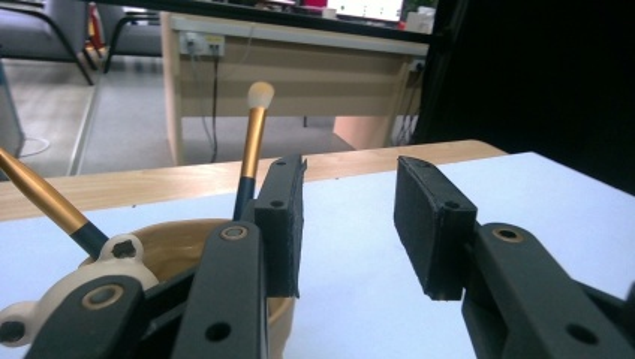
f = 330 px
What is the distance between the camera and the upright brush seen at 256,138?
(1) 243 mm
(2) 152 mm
(2)
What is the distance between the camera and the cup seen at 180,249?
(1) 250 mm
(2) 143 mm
(2)
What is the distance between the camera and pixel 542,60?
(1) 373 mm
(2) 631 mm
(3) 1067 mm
(3)
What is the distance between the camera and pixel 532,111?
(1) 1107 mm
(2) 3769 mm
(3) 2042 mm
(1)
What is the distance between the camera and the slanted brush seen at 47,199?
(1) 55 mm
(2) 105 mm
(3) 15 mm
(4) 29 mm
(2)
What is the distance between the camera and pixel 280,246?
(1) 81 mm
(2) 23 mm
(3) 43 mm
(1)
